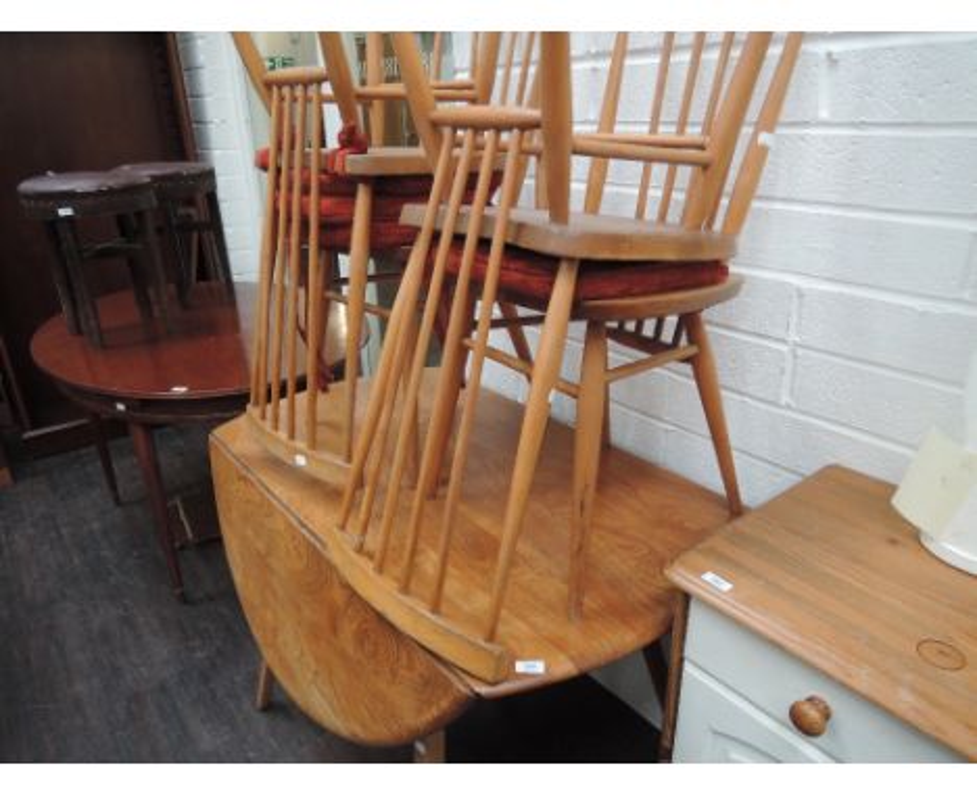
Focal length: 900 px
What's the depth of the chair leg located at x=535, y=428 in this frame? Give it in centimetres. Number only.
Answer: 108
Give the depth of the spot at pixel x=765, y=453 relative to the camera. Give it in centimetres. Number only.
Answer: 151
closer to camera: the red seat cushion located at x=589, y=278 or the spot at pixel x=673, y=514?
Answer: red seat cushion located at x=589, y=278
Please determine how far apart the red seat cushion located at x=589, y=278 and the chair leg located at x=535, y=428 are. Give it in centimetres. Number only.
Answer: 19
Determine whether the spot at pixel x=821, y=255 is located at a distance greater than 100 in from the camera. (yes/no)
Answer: No.
